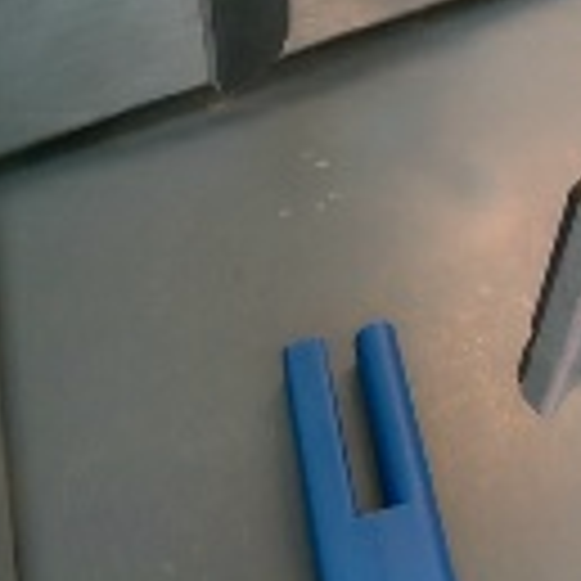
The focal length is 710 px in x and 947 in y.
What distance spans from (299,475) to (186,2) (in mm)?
156

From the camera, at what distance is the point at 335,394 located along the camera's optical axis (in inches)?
8.97

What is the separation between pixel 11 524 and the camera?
0.221m

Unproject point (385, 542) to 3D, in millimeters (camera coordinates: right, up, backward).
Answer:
(28, -55, -202)

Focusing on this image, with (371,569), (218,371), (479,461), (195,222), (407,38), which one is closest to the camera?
(371,569)

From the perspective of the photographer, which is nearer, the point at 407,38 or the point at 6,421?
the point at 6,421

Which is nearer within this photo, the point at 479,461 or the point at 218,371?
the point at 479,461

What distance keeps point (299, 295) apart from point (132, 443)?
71mm

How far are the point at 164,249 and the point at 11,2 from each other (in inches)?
3.70

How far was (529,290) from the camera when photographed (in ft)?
0.845

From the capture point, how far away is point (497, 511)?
22.0cm

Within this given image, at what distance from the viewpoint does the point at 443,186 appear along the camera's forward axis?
0.924 ft

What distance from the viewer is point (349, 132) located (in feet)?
0.975

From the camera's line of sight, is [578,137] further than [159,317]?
Yes

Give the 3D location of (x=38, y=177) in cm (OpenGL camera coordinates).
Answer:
(-10.2, 3.4, -29.4)

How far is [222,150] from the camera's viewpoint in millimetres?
296

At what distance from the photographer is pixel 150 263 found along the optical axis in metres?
0.272

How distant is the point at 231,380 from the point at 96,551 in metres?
0.061

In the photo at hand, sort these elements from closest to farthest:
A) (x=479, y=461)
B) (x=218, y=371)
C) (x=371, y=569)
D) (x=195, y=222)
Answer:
(x=371, y=569) < (x=479, y=461) < (x=218, y=371) < (x=195, y=222)

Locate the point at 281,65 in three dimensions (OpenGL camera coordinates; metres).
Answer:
(-0.003, 0.073, -0.310)

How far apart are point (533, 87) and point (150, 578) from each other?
0.715ft

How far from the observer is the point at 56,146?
297 millimetres

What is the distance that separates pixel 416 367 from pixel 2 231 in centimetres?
16.4
